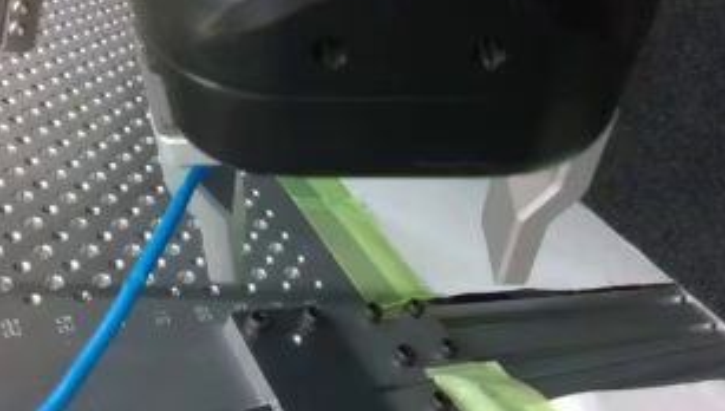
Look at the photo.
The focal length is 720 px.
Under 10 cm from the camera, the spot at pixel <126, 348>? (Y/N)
N

